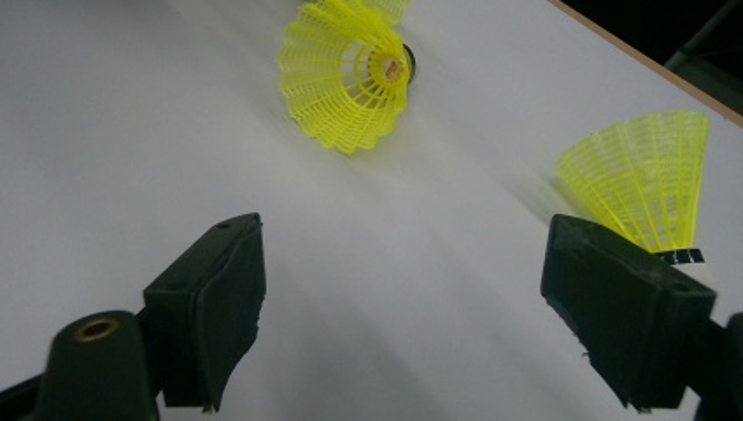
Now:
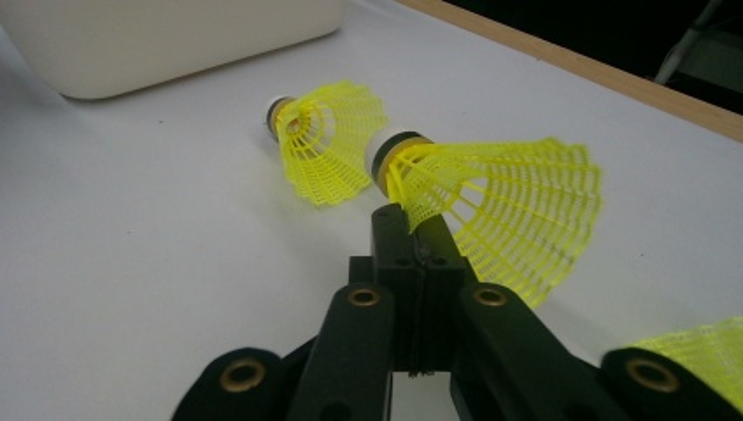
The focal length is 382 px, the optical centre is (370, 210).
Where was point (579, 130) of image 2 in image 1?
[564, 51]
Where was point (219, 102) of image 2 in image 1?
out of view
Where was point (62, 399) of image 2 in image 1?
[125, 94]
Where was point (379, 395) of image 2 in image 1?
on the gripper
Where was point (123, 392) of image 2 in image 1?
[174, 102]
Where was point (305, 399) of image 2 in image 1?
on the gripper
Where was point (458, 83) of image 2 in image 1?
out of view
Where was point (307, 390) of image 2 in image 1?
on the gripper
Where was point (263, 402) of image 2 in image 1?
on the gripper
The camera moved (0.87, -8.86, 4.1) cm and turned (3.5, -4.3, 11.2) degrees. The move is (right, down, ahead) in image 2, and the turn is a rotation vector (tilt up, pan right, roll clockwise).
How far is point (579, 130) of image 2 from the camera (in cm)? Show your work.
Same point in image 1: (564, 51)
Lens distortion: small
Corrected for the turn = (564, 51) rotated by (-3.5, 4.3, -11.2) degrees = (562, 35)
Shift in y = 35 - 130 = -95 px
Pixels from centre = 35 - 210 = -175 px
Depth = (focal length * move down - pixels from centre * move ahead) / shift = (382 * (-8.86) - (-175) * 4.1) / (-95) = (-3384.52 - (-717.5)) / (-95) = -2667.02 / (-95) = 28.1 cm
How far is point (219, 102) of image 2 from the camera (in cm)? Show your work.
Same point in image 1: out of view, so can't triangulate
Estimated depth ≈ 26.8 cm
